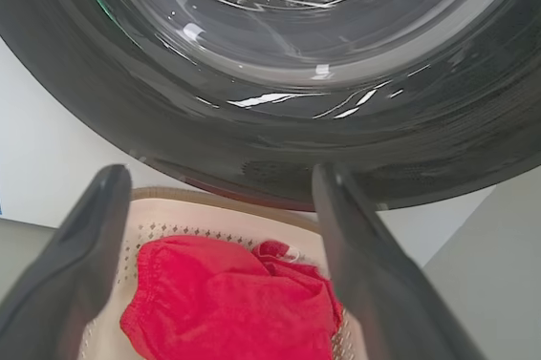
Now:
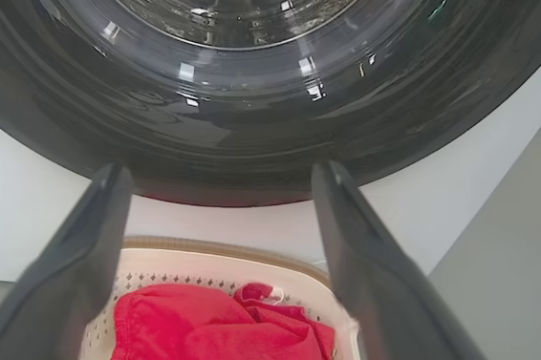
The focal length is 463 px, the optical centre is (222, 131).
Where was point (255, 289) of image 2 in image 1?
[272, 247]
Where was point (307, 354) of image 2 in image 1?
[319, 308]
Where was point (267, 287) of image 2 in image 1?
[283, 246]
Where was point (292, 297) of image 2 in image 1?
[307, 257]
